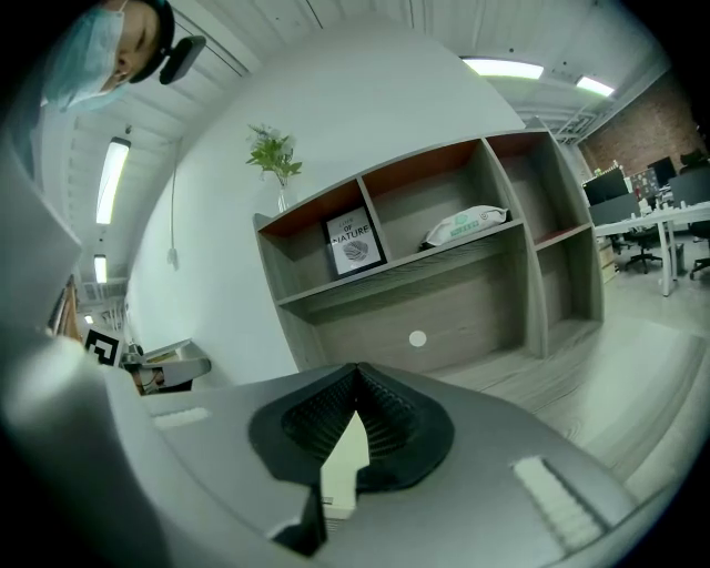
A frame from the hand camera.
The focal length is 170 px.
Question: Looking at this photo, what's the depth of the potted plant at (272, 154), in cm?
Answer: 38.0 cm.

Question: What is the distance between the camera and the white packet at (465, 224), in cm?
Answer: 30.5 cm.

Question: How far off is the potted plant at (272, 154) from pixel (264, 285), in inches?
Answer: 17.4 in.

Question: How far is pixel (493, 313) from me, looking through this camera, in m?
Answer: 0.397 m.

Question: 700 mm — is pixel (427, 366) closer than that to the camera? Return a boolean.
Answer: True

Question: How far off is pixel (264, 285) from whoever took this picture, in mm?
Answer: 580 mm.

